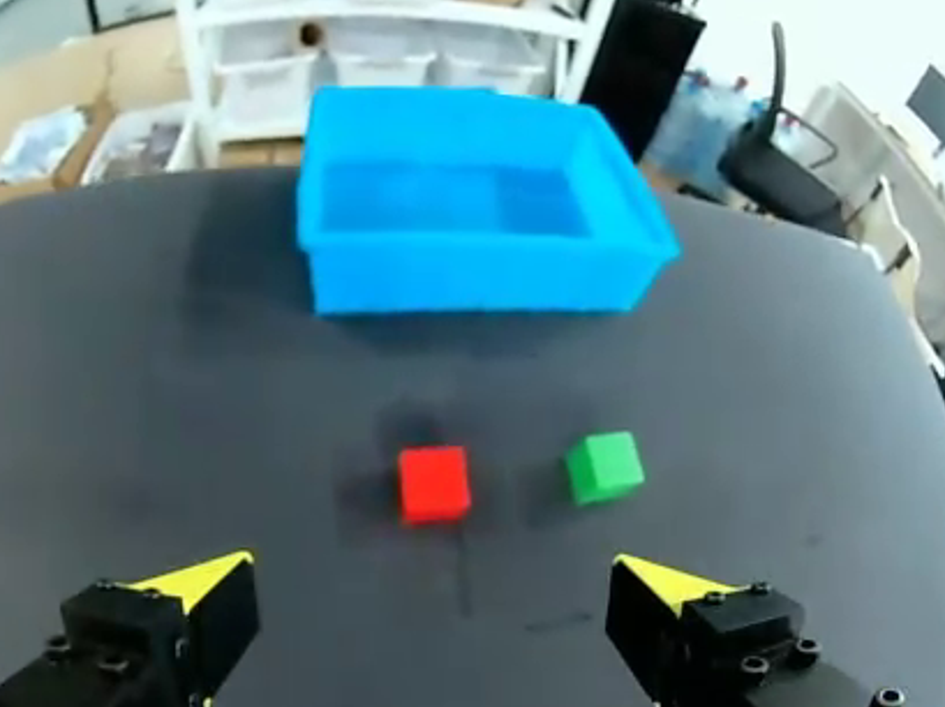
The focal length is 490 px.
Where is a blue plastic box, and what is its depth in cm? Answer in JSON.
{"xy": [444, 199], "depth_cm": 35.8}
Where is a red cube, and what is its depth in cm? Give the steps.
Position in the image: (435, 474)
Endpoints: (431, 449), (437, 521)
Apparent span = √((437 - 431)² + (521 - 449)²) = 72 px
True span ≈ 3.5 cm
Depth = focal length × true span / apparent span = 490 × 3.5 / 72 = 23.8 cm
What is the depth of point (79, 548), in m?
0.205
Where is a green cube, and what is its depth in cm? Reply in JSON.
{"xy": [604, 465], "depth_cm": 24.5}
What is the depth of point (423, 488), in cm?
22.8
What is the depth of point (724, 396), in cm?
31.5
